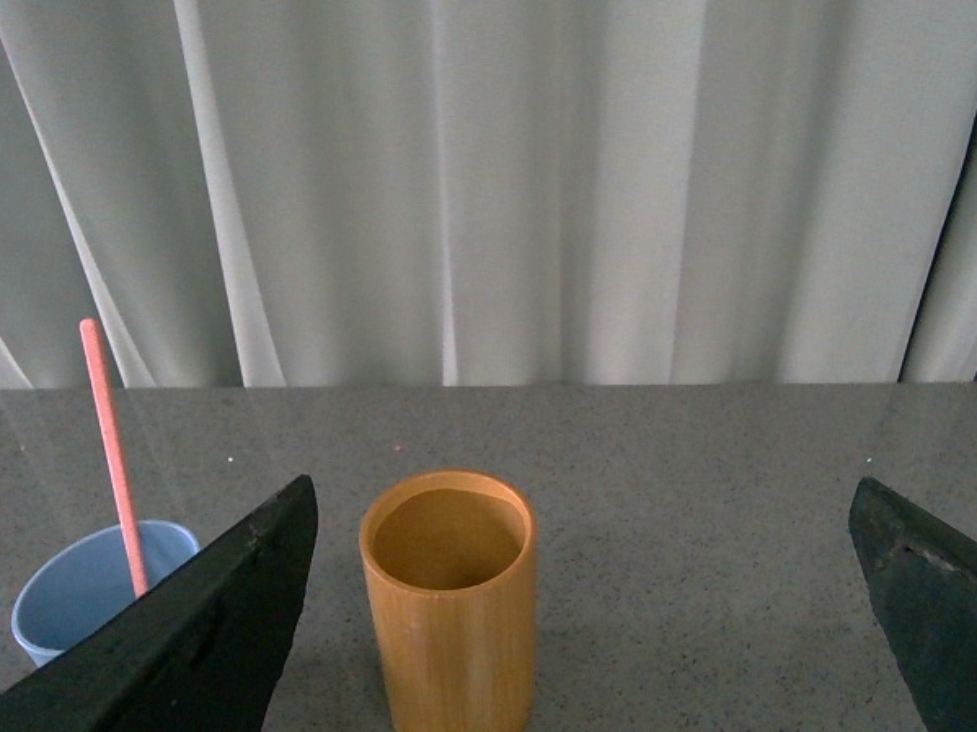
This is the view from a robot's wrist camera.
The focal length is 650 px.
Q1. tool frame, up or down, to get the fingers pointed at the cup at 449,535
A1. Move down.

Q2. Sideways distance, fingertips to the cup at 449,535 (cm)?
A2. Best guess: 4.5 cm to the left.

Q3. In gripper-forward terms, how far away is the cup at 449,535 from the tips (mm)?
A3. 172 mm.

